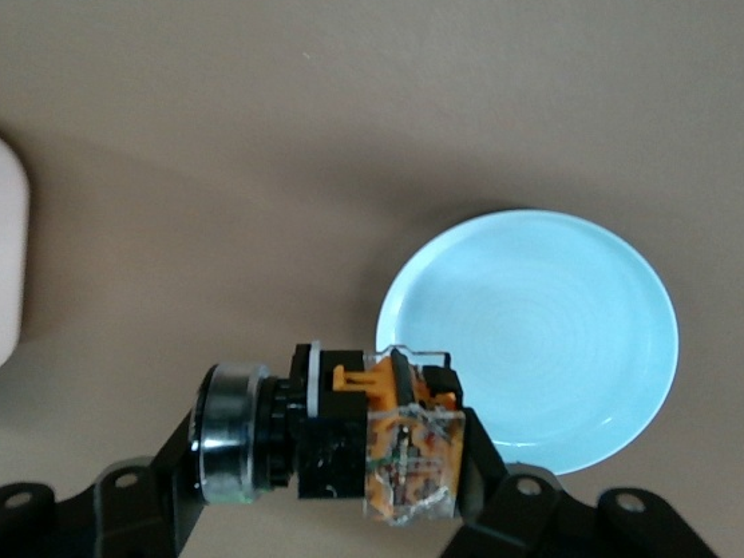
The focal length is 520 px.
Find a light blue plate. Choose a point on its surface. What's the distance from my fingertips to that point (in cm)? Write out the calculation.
Where the fingertips would meet: pixel (339, 427), depth ≈ 16.4 cm
Light blue plate: pixel (553, 320), depth ≈ 33.3 cm
Ahead = object depth - fingertip depth = 33.3 - 16.4 = 16.9 cm
Right of the fingertips ≈ 12.6 cm
Down from the fingertips ≈ -0.7 cm
Total distance = sqrt(ahead^2 + right^2 + down^2) = sqrt(16.9^2 + 12.6^2 + (-0.7)^2) = 21.1 cm
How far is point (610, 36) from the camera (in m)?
0.29
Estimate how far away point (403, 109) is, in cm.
31.5
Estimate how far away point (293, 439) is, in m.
0.13
